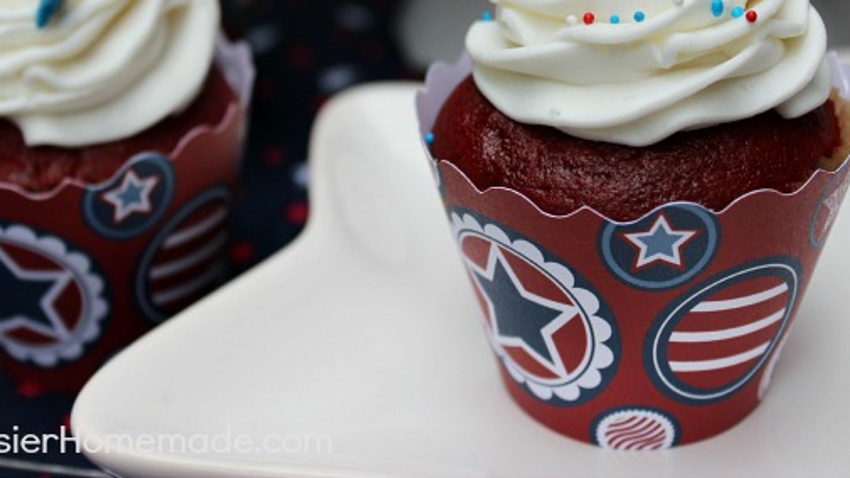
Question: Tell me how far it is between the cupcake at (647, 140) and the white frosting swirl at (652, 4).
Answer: approx. 2.1 centimetres

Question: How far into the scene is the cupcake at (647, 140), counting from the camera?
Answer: approx. 29.6 centimetres

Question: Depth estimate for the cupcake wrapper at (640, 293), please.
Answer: approx. 30.4 centimetres

